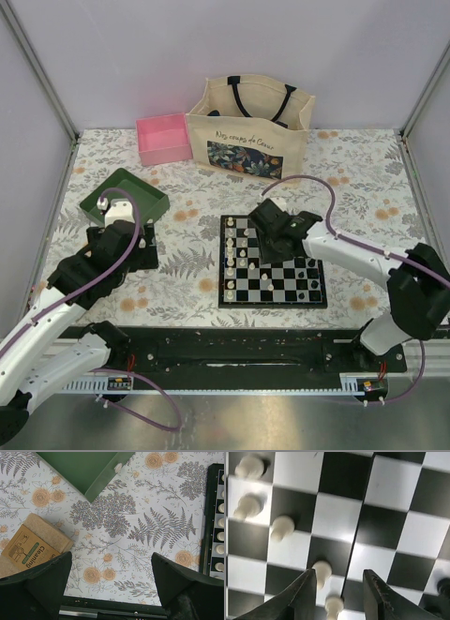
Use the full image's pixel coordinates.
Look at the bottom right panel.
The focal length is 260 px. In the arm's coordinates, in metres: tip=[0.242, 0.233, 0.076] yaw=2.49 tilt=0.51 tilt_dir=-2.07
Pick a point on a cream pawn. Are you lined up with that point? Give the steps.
Cream pawn: pixel (334, 608)
Spot straight below the gripper: (344, 545)
Gap right in the image ~ -0.007 m
Gap up in the image ~ -0.052 m
Image right, in the arm's axes = (cos(yaw), sin(yaw)) = (cos(2.49), sin(2.49)) = (-0.795, 0.606)
Image up, in the arm's axes = (-sin(yaw), cos(yaw)) = (-0.606, -0.795)
Move = gap right * image right + gap up * image up = -0.007 * (-0.795, 0.606) + (-0.052) * (-0.606, -0.795) = (0.037, 0.037) m
Target = tip + move = (0.242, 0.233) + (0.037, 0.037) = (0.279, 0.270) m
Distance to move = sqrt(0.037**2 + 0.037**2) = 0.052 m
Lined up (within 0.02 m)? 0.052 >= 0.02, so no
